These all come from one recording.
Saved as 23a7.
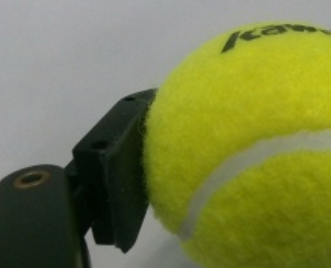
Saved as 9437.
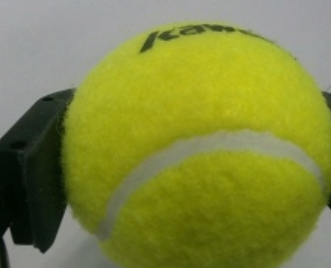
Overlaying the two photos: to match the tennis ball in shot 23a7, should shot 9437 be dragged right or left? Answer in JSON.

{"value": "right"}

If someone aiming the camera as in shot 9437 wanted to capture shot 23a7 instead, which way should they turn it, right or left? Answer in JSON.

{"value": "left"}

